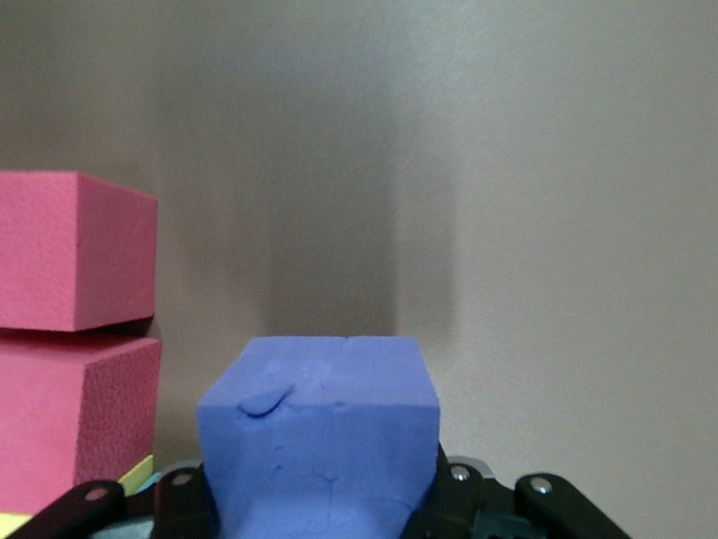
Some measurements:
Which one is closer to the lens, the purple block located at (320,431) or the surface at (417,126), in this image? purple block located at (320,431)
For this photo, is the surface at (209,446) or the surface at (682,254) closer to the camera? surface at (209,446)
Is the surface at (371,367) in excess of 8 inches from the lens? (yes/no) no
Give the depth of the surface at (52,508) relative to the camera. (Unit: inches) 3.9
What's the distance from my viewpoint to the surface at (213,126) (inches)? 8.7
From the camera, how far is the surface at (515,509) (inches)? 4.1
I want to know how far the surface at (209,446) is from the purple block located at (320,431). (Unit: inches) 1.1
